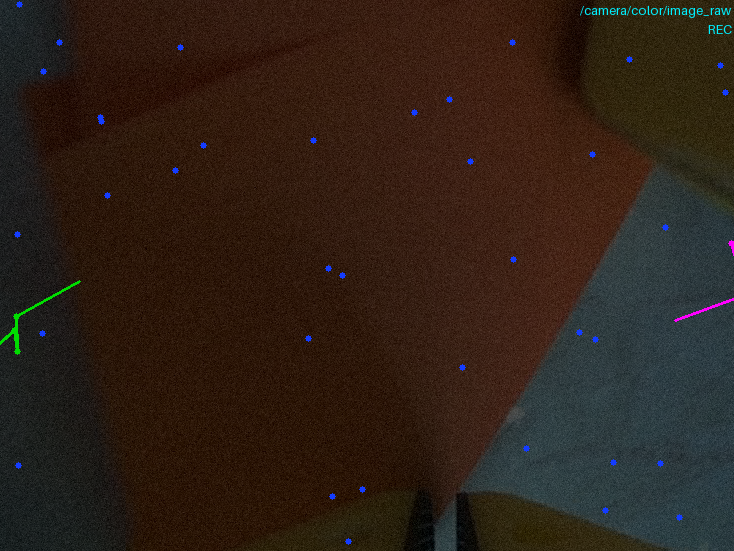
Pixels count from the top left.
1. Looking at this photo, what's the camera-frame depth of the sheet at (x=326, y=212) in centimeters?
Approximately 7.1 centimetres
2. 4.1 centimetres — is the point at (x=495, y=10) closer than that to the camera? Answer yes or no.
No
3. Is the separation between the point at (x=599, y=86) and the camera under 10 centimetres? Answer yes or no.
Yes
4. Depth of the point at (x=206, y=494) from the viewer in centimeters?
Approximately 7.5 centimetres
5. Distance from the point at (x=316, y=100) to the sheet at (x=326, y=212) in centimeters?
Approximately 1.0 centimetres
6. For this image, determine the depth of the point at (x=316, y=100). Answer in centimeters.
Approximately 6.7 centimetres
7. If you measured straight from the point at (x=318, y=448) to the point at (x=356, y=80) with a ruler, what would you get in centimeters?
Approximately 3.7 centimetres
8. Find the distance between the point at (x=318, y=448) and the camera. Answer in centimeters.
Approximately 8.1 centimetres
